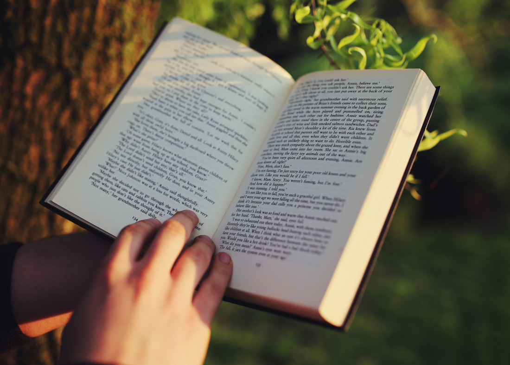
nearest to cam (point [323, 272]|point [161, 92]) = point [323, 272]
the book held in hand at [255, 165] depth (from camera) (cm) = 32.7
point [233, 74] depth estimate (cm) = 35.1
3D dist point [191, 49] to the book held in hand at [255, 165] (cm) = 13.3
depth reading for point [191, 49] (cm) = 36.2
